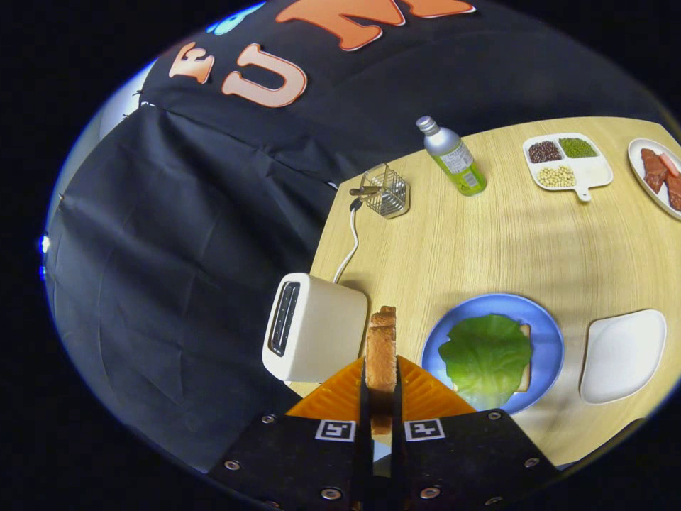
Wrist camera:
The z-distance from the camera to the plate seen at (545, 333) is 18.7 centimeters.
Of the toaster seen at (311, 328) and the spot at (261, 125), the one in front from the camera's view is the toaster seen at (311, 328).
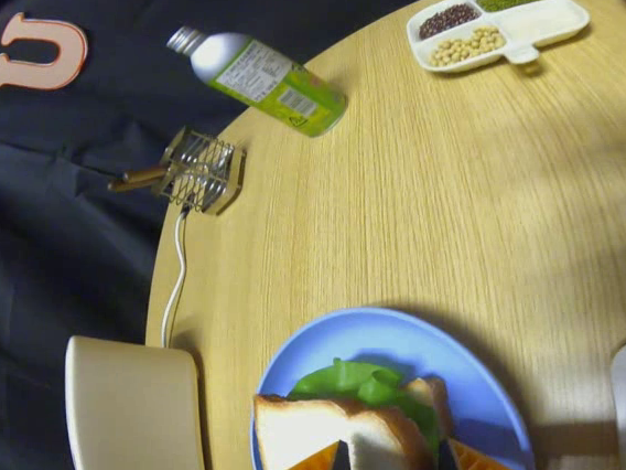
The z-distance from the camera to the spot at (607, 384) is 10.8 centimeters.
Of the toaster seen at (136, 423) and the greens seen at (358, 383), the one in front from the camera's view is the greens.
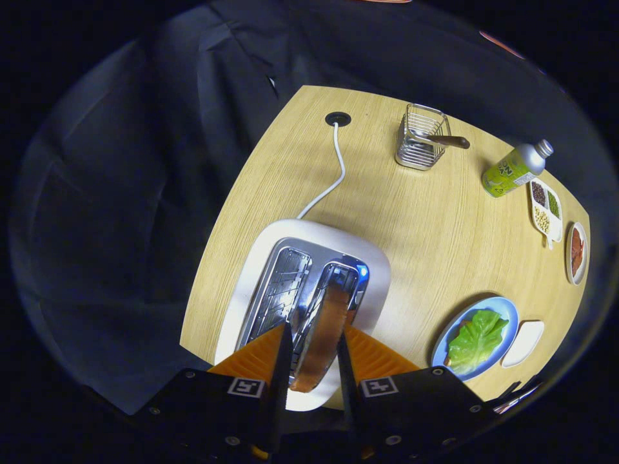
The z-distance from the camera to the spot at (316, 140) is 40.3 centimeters.
Of the wooden table seen at (412, 219) and the white toaster seen at (258, 270), the one in front from the camera's view is the white toaster.
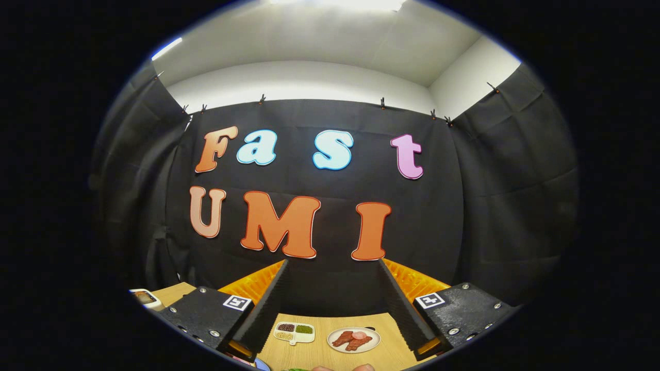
The z-distance from the camera to the spot at (391, 176) is 76.1 centimeters.
Of the spot at (404, 136) and the spot at (318, 279), the one in front from the camera's view is the spot at (318, 279).
